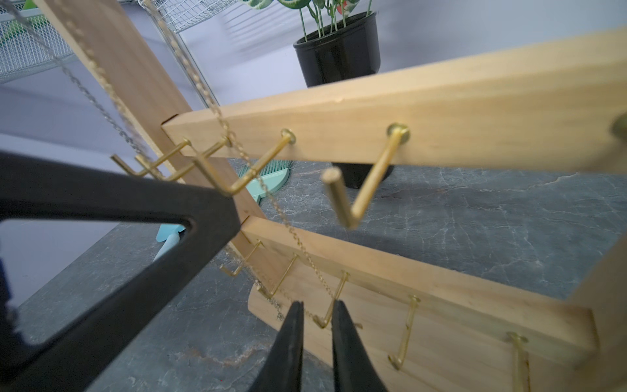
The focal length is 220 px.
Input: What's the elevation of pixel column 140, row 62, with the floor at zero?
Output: Its height is 215 mm.
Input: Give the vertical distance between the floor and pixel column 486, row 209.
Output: Its height is 0 mm.
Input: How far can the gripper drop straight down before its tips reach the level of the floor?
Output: I'd estimate 113 mm.
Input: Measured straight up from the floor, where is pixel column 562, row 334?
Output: It's 95 mm up.
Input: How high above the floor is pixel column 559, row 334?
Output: It's 95 mm up.
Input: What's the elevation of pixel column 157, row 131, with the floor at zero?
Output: It's 185 mm up.
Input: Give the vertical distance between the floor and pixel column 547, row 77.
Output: Its height is 184 mm.
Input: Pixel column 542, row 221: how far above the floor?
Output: Its height is 0 mm.
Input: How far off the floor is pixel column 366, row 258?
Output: It's 94 mm up.
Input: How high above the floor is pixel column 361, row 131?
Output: Its height is 176 mm.
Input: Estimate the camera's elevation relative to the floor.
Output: It's 208 mm up.
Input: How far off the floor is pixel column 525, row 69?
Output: It's 185 mm up.
